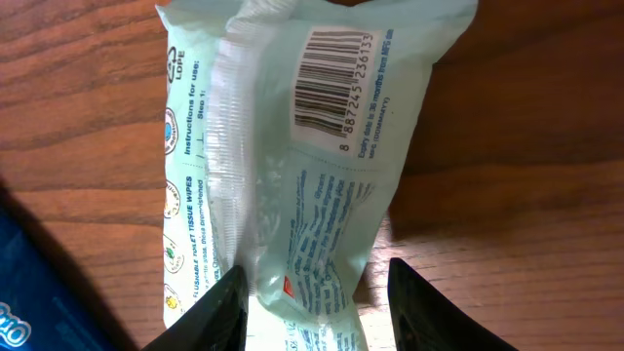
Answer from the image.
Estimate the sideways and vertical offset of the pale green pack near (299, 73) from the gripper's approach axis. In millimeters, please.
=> Left by 2 mm / up by 61 mm
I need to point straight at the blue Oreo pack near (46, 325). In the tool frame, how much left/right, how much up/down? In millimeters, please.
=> Left by 107 mm / down by 37 mm
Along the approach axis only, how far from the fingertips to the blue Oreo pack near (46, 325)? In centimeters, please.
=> 1.8 cm
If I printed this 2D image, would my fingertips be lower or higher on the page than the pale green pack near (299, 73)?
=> Lower
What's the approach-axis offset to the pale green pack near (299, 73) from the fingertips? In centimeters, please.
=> 1.1 cm
